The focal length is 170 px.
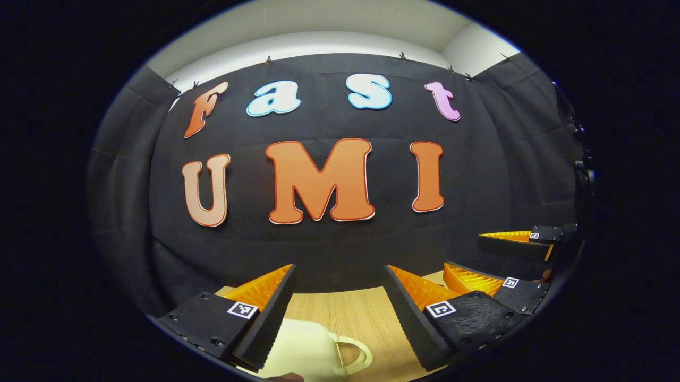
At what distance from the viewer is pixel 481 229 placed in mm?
592

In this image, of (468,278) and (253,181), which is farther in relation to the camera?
(253,181)

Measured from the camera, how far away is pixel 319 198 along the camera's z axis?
22.94 inches

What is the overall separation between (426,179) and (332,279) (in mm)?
589

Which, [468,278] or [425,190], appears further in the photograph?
[425,190]

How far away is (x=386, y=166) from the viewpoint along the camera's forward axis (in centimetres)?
58.1

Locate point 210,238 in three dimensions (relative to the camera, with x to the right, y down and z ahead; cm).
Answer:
(-57.8, 23.1, 56.5)

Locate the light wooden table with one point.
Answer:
[366,313]

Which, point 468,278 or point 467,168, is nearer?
point 468,278

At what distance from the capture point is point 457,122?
1.809 feet

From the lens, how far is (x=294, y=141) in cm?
56.4

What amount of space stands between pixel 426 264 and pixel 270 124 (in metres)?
0.945

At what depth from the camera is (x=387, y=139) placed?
1.866 ft

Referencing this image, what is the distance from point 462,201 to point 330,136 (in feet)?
2.053

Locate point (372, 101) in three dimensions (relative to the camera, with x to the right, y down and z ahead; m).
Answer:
(0.126, -0.407, 0.558)

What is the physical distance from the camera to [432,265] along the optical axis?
625 mm

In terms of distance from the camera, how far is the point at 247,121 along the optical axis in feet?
1.854

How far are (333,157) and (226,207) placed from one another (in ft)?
1.575

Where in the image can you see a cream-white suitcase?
(305,350)
